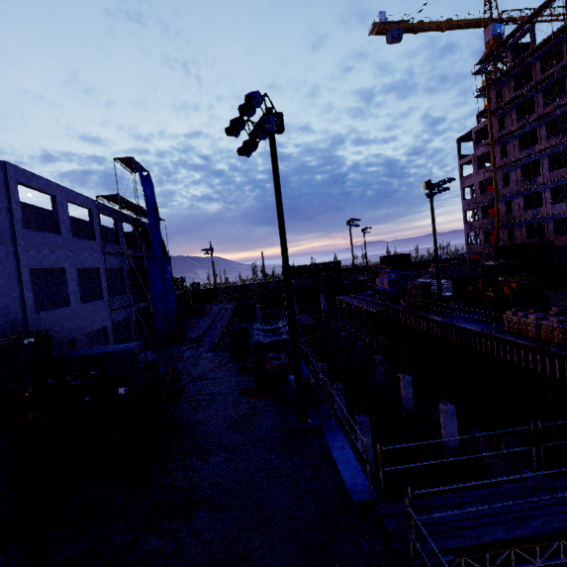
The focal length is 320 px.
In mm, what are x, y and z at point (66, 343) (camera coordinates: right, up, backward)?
(-16237, -4505, -23028)

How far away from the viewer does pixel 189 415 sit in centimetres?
1329

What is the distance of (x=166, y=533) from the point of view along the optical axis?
23.8 feet

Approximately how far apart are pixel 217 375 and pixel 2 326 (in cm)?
1023

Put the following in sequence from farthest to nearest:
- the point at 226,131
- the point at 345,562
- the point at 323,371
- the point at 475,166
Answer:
the point at 475,166 > the point at 323,371 > the point at 226,131 > the point at 345,562

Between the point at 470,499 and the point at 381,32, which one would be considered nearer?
the point at 470,499

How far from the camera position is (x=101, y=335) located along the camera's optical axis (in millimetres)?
28362

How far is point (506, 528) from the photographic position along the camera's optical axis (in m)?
6.74

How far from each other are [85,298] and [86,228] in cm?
646

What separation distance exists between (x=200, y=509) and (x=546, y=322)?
19.5m

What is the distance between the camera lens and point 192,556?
21.7ft

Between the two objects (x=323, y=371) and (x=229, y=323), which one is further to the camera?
(x=229, y=323)

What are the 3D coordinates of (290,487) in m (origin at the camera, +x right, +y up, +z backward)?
(0.15, -5.37, -8.47)

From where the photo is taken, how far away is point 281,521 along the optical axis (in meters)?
7.36

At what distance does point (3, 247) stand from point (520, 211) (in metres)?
56.4

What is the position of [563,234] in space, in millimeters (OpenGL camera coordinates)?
(39292, 7004, -46313)

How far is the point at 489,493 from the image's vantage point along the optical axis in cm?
770

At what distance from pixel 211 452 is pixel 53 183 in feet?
53.9

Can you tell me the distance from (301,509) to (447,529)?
312cm

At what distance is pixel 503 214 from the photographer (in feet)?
160

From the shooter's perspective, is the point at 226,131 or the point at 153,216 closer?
the point at 226,131

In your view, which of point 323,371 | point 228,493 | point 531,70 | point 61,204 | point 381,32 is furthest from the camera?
point 381,32

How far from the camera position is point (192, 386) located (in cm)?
1677
